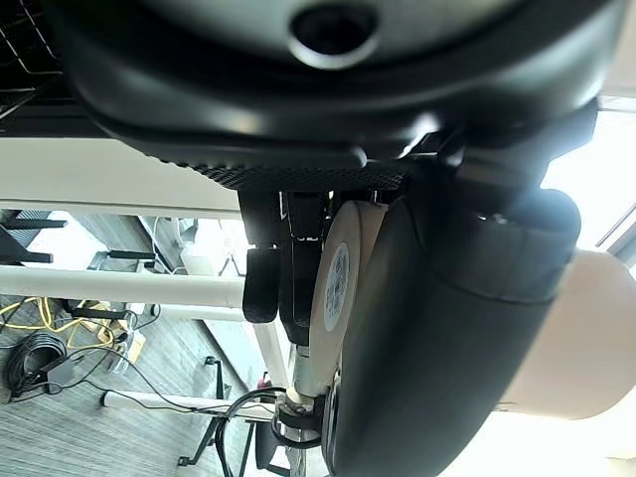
Operator: Any idea how far the spot at pixel (551, 317) is from the spot at pixel (297, 159)? [centimeters] Don't use digits.
Robot: thirteen centimetres
Operator: Between the spot at pixel (221, 167) and the spot at pixel (378, 398), what's the distance? [centimeters] Don't use digits.
Robot: six centimetres
Operator: In three-dimensional space, how far apart are the spot at pixel (426, 452) and the spot at pixel (503, 260)? [centimeters] Don't use digits.
Robot: five centimetres
Operator: between the spot at pixel (283, 247) and the spot at pixel (503, 260) which is further from camera
Robot: the spot at pixel (283, 247)
Operator: Which has the larger depth value, the spot at pixel (551, 317) or the spot at pixel (378, 398)?
Robot: the spot at pixel (551, 317)
Operator: Quick one: depth of the spot at pixel (297, 159)? [centimeters] Don't use digits.
Robot: six centimetres
